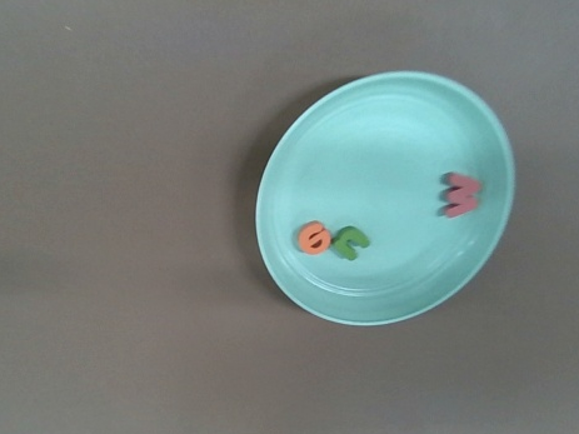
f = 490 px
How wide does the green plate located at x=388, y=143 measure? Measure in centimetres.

It measures about 19.9cm.

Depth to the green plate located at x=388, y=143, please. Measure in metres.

About 0.366m from the camera.

